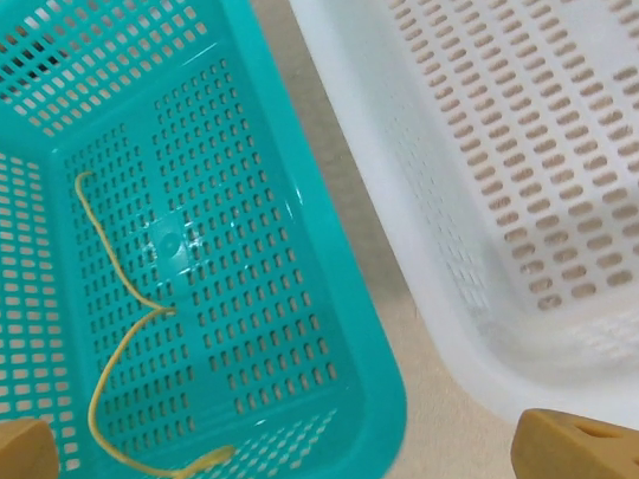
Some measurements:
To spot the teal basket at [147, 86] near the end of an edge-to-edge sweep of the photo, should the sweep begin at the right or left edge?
right
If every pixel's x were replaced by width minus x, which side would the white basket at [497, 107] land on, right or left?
left
